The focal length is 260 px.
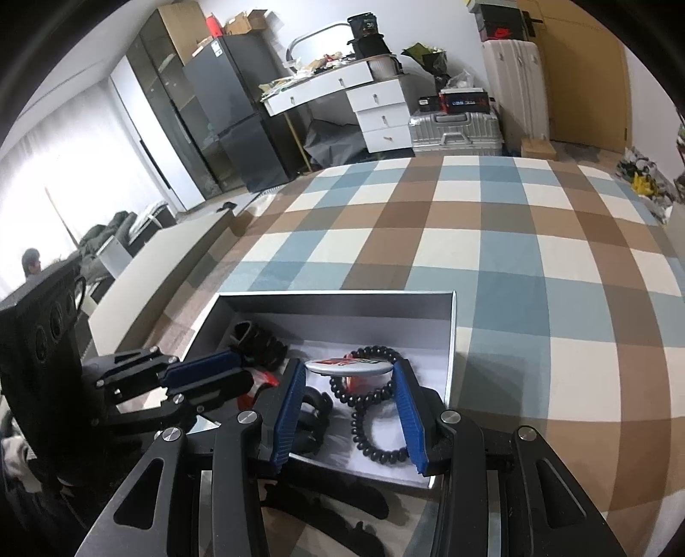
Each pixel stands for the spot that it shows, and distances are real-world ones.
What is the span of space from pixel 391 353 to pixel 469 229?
6.66 inches

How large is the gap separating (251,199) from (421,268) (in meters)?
2.194

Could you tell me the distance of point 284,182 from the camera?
1.958m

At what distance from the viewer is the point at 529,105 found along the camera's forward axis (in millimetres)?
859

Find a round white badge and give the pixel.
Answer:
(349,366)

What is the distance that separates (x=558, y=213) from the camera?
230mm

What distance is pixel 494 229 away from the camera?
0.247 meters

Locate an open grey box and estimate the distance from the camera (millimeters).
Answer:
[343, 300], 169 millimeters

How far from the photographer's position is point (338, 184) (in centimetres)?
44.5

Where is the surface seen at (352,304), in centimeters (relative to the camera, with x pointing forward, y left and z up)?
(16.9, -0.1, -0.4)

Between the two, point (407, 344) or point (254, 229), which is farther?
point (254, 229)

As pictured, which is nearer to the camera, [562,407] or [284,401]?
[284,401]

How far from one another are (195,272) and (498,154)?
138.7cm

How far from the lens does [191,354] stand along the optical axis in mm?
175

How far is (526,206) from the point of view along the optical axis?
10.03 inches

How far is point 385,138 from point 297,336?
1.628 meters

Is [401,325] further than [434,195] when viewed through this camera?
No

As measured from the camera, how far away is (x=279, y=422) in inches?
2.98

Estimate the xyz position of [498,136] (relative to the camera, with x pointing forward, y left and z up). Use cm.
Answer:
(97.7, -73.5, 79.8)
